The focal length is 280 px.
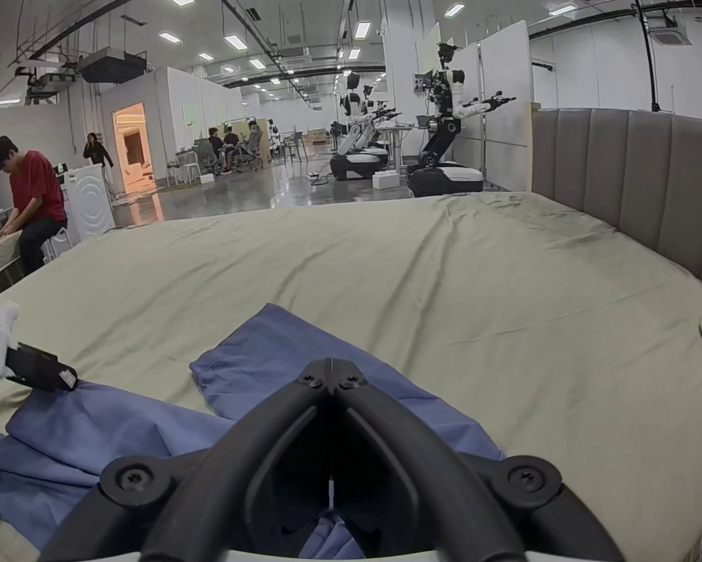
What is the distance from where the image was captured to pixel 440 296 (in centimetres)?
43.5

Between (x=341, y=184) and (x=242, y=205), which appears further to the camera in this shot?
(x=341, y=184)

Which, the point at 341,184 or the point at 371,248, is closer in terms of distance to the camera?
the point at 371,248

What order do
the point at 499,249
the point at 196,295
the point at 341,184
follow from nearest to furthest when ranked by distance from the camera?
the point at 196,295 < the point at 499,249 < the point at 341,184

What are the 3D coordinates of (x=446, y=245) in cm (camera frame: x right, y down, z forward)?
(21.1, -7.4, 60.2)

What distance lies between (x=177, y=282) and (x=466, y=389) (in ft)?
1.776

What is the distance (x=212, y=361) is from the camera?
0.317 metres

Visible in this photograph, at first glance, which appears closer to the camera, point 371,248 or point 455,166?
point 371,248

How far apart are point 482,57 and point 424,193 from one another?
6.549 ft

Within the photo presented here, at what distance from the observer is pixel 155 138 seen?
5.409 m

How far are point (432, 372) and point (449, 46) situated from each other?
2842 millimetres

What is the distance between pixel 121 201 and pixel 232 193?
11.283 feet

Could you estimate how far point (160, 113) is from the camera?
5.105m

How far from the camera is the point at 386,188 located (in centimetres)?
337.1

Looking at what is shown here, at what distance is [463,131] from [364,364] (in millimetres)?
4039

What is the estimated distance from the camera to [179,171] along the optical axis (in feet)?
18.167

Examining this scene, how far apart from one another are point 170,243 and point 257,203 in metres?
2.840

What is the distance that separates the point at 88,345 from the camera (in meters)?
0.319

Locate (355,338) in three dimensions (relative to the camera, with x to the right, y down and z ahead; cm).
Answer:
(0.6, 7.3, 36.3)

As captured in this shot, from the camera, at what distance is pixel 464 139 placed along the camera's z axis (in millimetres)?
3450

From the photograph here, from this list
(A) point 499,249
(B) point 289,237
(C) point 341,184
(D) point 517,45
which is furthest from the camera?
(C) point 341,184

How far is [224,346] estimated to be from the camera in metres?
0.343

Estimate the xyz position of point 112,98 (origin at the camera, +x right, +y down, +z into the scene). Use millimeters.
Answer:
(-6310, -4643, 4609)
